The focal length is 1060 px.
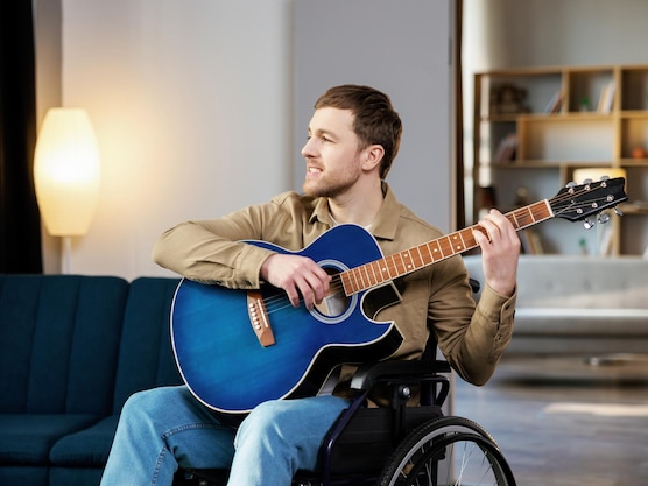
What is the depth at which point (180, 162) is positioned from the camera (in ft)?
11.8

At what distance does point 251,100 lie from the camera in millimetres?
3551

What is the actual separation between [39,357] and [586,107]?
248 inches

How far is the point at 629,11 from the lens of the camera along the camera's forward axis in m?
8.52

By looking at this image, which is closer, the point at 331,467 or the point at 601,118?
the point at 331,467

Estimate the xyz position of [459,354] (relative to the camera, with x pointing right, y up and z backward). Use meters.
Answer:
(0.28, -0.23, -2.22)

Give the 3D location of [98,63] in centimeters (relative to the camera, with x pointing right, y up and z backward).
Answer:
(-79, 63, -368)

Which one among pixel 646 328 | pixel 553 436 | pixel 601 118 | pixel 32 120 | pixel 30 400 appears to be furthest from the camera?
pixel 601 118

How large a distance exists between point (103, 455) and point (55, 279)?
0.73 m

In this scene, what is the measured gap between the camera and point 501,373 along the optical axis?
6.99 meters

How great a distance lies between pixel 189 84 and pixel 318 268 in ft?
5.62

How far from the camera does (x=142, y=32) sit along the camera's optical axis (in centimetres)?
365

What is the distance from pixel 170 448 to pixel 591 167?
698cm

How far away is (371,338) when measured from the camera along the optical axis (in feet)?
6.71

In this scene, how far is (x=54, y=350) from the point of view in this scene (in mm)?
3119

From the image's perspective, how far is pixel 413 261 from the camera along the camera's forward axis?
81.6 inches

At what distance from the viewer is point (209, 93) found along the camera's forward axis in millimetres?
3584

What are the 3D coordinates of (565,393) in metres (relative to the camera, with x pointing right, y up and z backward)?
(1.39, -0.86, -6.09)

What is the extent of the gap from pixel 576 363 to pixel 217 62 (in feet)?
15.5

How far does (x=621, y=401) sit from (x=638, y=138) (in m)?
3.39

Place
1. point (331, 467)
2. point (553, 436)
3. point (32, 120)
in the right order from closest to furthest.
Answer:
point (331, 467), point (32, 120), point (553, 436)
